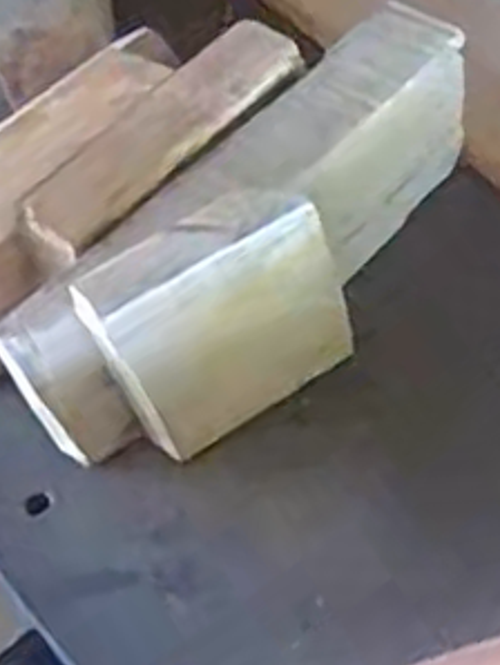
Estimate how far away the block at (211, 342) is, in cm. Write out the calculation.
Endpoints: (114, 380), (333, 254)
Actual size ≈ 6.9 cm
Apparent size = sqrt((333 - 114)^2 + (380 - 254)^2) = 253 px
Focal length ≈ 1250 px
Depth = focal length * actual size / apparent size = 1250 * 6.9 / 253 = 34.1 cm
